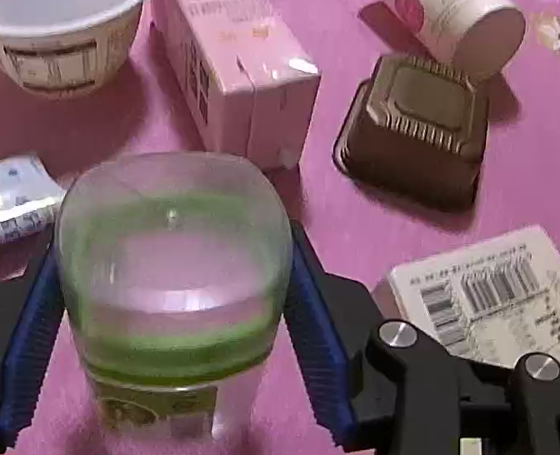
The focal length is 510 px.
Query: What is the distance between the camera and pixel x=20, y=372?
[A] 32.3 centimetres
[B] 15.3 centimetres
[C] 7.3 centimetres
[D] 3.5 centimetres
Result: C
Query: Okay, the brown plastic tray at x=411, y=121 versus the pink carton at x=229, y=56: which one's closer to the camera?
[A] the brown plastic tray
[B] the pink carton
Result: B
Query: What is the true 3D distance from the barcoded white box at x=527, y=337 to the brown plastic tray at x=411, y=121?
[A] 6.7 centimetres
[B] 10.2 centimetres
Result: B
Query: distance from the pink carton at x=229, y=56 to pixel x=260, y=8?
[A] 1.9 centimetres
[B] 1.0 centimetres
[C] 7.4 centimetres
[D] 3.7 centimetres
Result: D
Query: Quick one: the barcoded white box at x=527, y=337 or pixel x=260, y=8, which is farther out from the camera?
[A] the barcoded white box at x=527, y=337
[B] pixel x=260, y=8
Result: B
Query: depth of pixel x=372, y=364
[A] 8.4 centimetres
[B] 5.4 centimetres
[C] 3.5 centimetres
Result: A
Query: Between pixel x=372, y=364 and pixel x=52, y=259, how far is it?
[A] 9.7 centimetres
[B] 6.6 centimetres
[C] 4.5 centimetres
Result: B
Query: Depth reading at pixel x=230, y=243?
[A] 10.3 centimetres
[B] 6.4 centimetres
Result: A
